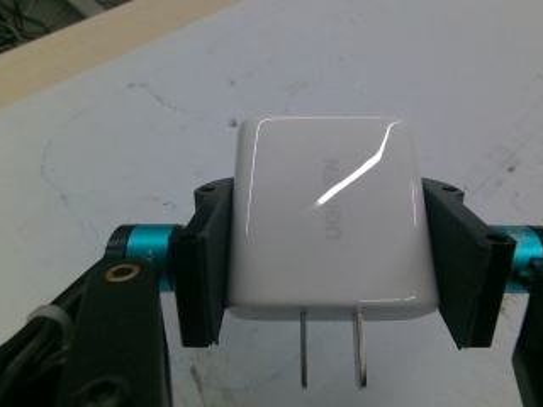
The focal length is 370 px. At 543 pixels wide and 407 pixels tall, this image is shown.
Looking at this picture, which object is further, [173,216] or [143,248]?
[173,216]

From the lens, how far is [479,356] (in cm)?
14.2

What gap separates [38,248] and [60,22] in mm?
1443

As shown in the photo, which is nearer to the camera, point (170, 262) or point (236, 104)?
point (170, 262)

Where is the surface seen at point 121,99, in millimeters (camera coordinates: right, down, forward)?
(-87, -61, 218)

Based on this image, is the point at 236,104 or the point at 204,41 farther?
the point at 204,41

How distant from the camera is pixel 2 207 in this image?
18.3 cm

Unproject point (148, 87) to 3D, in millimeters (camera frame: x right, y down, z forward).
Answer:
(-73, -69, 222)

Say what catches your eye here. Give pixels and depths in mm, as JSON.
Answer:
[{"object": "white plug-in charger", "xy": [326, 221], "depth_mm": 92}]

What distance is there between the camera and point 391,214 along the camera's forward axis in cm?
9.2

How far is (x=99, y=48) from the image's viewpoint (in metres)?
0.24

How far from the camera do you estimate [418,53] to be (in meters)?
0.23

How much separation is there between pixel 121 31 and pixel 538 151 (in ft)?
0.88

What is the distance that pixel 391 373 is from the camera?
0.14 metres

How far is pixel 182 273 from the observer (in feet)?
0.26

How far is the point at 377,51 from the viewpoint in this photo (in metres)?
0.23

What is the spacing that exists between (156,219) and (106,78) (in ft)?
0.35

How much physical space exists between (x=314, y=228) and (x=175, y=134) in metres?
0.14
